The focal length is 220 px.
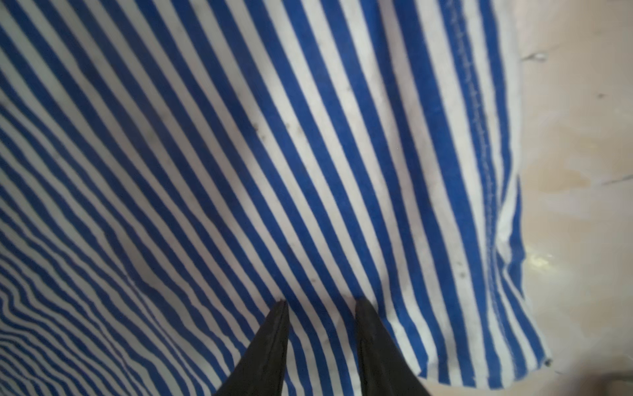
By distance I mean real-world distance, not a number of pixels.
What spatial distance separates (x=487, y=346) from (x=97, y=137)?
0.560 ft

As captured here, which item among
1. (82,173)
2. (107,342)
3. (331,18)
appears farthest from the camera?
(107,342)

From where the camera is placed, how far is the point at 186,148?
7.6cm

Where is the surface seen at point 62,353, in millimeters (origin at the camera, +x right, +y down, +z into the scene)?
(-138, 82, 119)

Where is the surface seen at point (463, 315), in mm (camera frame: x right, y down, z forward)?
(59, 47, 90)

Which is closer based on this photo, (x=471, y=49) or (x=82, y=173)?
(x=471, y=49)

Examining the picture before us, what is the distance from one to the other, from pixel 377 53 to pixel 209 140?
0.059 meters

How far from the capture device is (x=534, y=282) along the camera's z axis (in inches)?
3.45

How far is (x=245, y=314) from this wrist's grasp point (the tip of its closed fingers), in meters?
0.034

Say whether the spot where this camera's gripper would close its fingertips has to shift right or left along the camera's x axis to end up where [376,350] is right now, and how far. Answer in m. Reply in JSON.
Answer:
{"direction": "right", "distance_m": 0.018}

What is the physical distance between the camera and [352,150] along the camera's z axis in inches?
2.89

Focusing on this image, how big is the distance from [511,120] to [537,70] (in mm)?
13

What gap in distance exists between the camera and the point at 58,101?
7.3 cm

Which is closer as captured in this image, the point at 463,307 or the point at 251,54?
the point at 251,54

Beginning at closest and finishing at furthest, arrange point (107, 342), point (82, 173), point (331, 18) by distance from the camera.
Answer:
point (331, 18) → point (82, 173) → point (107, 342)

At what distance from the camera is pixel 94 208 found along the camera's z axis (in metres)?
0.087

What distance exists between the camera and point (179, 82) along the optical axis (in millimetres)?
69

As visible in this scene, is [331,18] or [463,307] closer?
[331,18]

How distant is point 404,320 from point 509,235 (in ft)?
0.169

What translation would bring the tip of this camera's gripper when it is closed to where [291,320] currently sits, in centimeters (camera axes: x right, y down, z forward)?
(-1.2, 0.4, 0.4)

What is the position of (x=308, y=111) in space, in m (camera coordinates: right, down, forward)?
(-0.003, -0.024, 0.070)

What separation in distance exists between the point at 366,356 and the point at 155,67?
114mm

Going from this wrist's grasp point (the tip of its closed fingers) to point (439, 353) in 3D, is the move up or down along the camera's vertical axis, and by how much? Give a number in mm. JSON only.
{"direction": "down", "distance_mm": 19}

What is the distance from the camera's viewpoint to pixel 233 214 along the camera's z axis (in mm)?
84

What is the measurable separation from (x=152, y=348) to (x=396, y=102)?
0.156 meters

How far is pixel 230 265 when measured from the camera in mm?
92

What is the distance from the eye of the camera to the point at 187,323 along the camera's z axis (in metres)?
0.106
